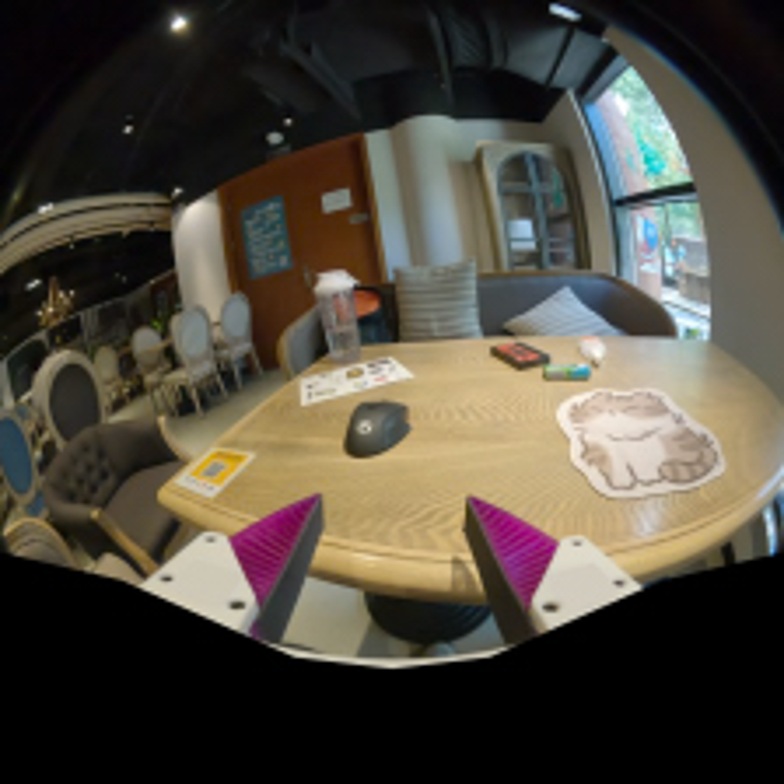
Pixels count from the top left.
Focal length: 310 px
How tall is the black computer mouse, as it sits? 3.7 cm
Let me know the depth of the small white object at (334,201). 273.5 cm
